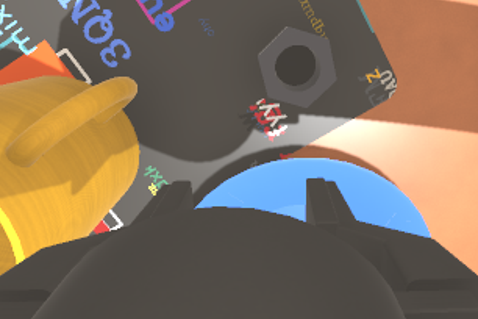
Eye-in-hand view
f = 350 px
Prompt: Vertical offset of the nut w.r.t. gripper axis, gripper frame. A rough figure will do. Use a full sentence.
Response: Looking through the wrist camera, the vertical separation between the gripper's forward line and the nut is 4 cm up.

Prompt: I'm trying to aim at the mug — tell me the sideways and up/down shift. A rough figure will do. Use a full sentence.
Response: Along its own axes, the gripper should go toward the mug by 8 cm to the left and 1 cm up.

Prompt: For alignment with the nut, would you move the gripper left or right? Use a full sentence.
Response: Compared with the jaws, the nut is off to the right.

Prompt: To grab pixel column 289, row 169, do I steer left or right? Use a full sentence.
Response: Compared with the jaws, pixel column 289, row 169 is off to the right.

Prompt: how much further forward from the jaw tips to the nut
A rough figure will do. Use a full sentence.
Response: Projected onto the approach axis, the distance from the fingertips to the nut comes to 7 cm.

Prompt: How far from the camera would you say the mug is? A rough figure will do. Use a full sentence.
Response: From where the picture was taken, the mug is about 12 cm away.

